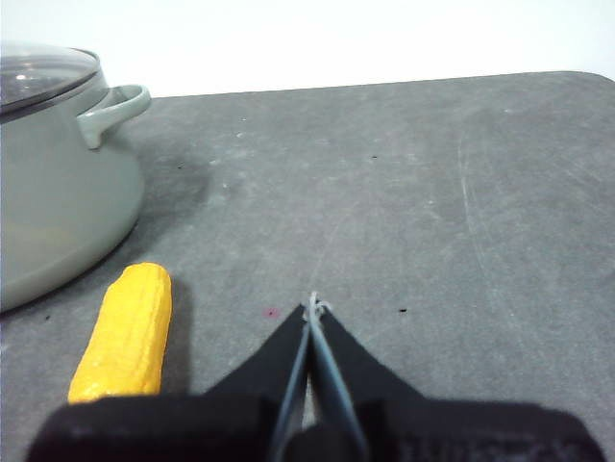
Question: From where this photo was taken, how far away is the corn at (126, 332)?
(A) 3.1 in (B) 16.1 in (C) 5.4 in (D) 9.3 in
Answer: D

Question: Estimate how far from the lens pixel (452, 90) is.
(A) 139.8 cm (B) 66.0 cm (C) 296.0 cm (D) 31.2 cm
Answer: B

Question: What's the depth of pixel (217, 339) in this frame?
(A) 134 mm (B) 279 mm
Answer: B

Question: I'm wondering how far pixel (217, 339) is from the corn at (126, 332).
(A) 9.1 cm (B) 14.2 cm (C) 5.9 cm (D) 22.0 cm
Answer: C

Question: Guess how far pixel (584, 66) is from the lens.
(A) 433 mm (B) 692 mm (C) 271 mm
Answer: B

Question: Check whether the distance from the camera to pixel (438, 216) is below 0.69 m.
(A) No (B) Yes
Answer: B

